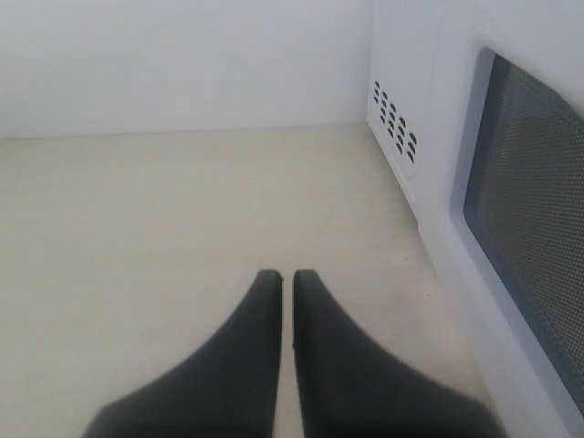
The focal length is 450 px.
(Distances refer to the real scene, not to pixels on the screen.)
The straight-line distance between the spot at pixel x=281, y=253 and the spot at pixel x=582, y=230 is 272 mm.
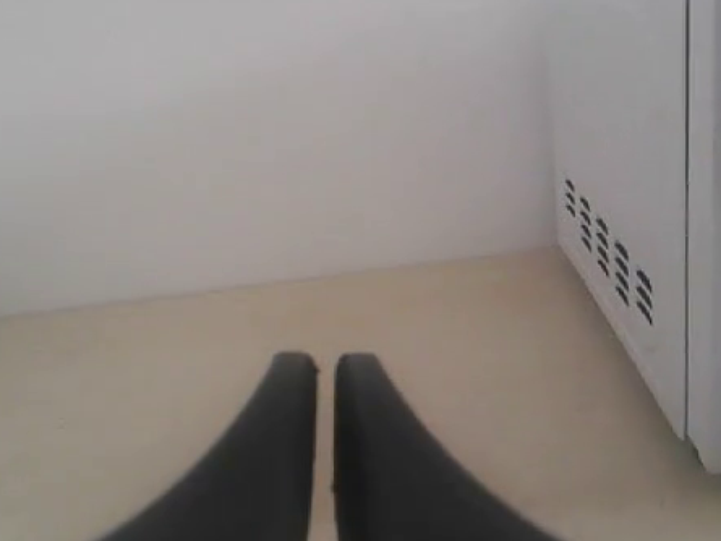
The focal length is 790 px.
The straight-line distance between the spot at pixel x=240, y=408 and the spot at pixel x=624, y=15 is 346 mm.
